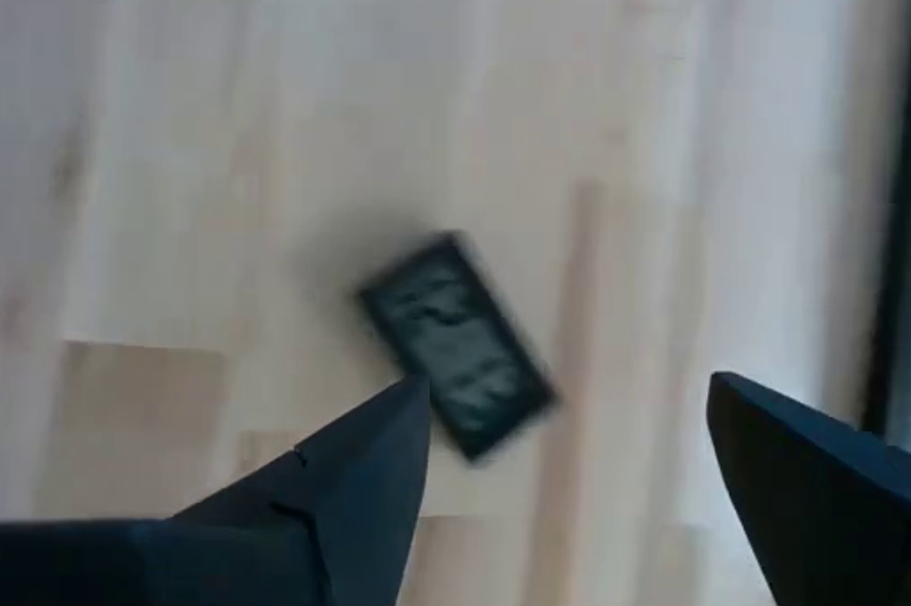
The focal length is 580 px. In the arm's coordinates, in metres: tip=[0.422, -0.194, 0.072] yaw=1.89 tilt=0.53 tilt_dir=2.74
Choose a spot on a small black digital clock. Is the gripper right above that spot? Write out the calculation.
Small black digital clock: at (430, 305)
Going straight down, the gripper lands at: (487, 365)
Gap right in the image ≈ -0.016 m
Gap up in the image ≈ 0.017 m
Image right, in the arm's axes = (cos(yaw), sin(yaw)) = (cos(1.89), sin(1.89)) = (-0.314, 0.949)
Image up, in the arm's axes = (-sin(yaw), cos(yaw)) = (-0.949, -0.314)
Move = gap right * image right + gap up * image up = -0.016 * (-0.314, 0.949) + 0.017 * (-0.949, -0.314) = (-0.011, -0.021) m
Target = tip + move = (0.422, -0.194) + (-0.011, -0.021) = (0.411, -0.215) m
Length of the move = sqrt((-0.011)^2 + (-0.021)^2) = 0.024 m
Lined up (within 0.02 m)? 0.024 >= 0.02, so no
